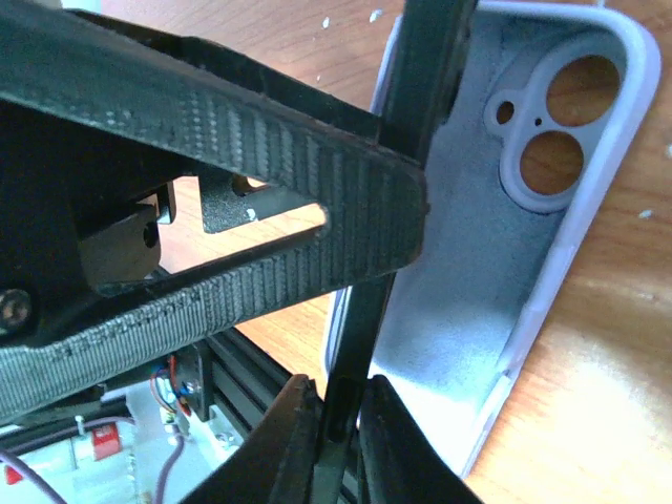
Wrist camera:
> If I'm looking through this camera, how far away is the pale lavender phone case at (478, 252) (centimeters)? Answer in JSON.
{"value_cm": 12}
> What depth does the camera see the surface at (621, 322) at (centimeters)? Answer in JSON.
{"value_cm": 10}
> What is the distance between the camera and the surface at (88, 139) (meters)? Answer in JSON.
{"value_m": 0.08}
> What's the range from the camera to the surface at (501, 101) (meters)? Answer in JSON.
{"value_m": 0.11}
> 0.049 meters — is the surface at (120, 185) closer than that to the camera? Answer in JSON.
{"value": false}
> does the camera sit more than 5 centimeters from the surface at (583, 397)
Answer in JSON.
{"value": true}
